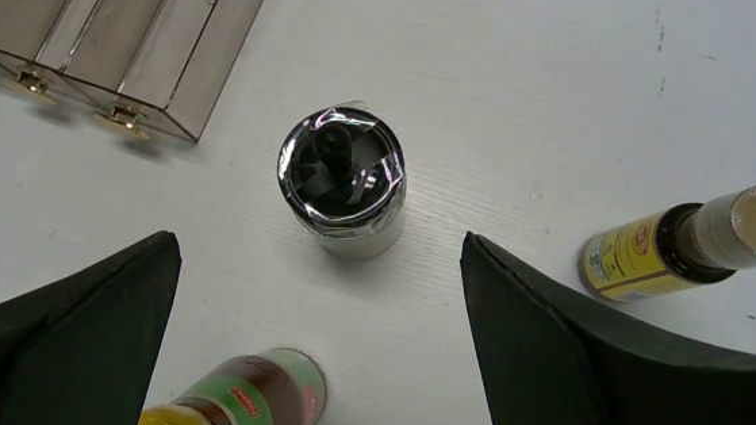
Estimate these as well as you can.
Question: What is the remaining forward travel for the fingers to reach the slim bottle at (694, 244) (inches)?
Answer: It's 1.5 in.

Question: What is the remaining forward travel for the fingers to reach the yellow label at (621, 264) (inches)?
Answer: It's 2.4 in.

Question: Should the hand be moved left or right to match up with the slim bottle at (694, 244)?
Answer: Hmm, right.

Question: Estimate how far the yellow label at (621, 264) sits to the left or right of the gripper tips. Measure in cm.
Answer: Should be 15.1 cm right.

